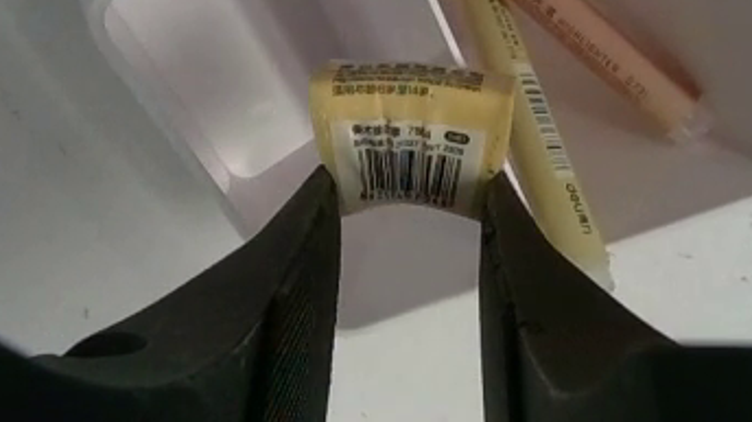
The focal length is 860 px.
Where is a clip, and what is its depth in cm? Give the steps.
Pixel: (405, 132)
Opposite edges: (316, 137), (508, 144)
Apparent size = √((508 - 316)² + (144 - 137)²) = 192 px
Real size ≈ 3.1 cm
Depth = focal length · real size / apparent size = 860 · 3.1 / 192 = 13.9 cm
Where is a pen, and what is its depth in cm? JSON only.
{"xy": [558, 12], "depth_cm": 18.8}
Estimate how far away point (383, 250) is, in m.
0.200
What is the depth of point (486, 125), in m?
0.137
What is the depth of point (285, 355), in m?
0.087
